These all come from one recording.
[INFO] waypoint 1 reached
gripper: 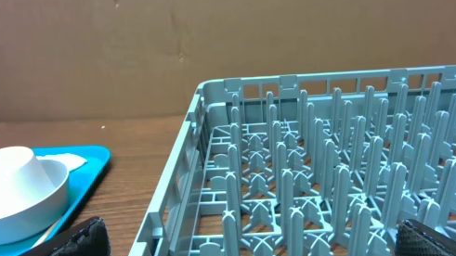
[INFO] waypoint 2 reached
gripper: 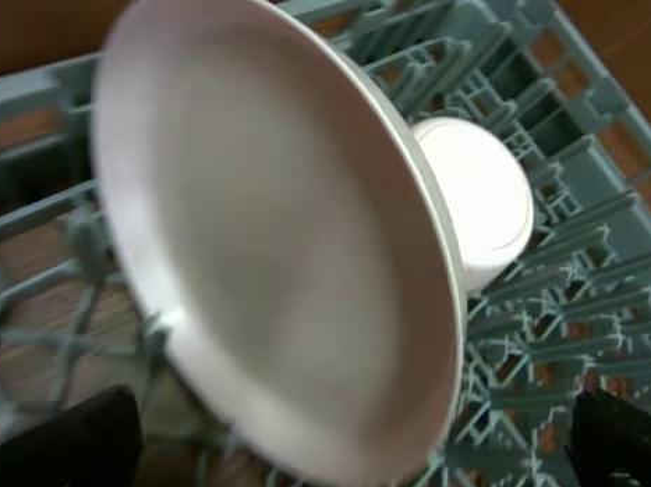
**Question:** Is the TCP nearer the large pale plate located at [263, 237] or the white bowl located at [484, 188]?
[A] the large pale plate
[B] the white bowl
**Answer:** [A] the large pale plate

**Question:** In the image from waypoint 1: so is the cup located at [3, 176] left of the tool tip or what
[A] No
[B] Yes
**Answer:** [B] Yes

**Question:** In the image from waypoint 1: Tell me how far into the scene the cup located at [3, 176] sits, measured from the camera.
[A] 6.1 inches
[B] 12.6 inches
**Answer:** [B] 12.6 inches

